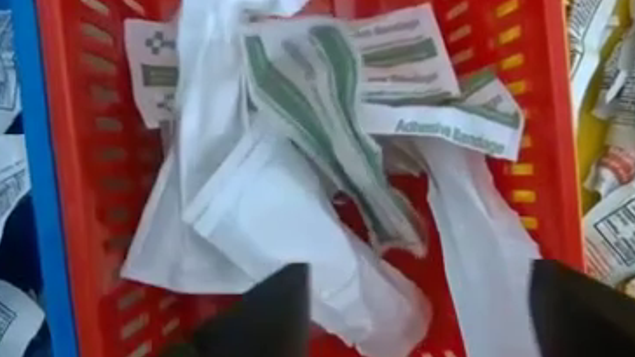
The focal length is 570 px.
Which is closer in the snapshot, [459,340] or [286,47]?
[286,47]

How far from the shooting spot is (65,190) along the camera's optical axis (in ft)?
0.391

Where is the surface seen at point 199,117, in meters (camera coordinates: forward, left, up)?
(0.136, 0.027, 0.014)

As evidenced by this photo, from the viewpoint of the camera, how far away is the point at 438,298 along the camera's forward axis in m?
0.177

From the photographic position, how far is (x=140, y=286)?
5.69 inches

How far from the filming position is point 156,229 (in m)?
0.136

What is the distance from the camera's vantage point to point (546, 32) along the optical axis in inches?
5.04

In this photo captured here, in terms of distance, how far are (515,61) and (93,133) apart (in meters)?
0.102

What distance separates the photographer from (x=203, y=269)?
139 millimetres

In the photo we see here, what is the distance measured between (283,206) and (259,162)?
0.012 metres

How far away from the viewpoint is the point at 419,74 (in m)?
0.155

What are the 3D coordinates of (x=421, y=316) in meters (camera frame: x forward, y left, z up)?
(0.166, -0.031, -0.041)

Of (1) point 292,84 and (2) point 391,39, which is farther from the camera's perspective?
(2) point 391,39

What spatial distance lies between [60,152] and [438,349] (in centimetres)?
12.1

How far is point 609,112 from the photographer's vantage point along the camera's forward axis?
180 mm

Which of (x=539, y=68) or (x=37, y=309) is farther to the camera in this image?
(x=37, y=309)

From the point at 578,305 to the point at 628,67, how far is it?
12.6 centimetres

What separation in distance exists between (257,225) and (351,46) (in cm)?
4.9

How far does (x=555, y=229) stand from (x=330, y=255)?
56 mm

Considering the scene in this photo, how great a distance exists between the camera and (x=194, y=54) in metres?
0.136

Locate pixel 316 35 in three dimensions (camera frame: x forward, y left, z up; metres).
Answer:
(0.127, 0.000, 0.032)
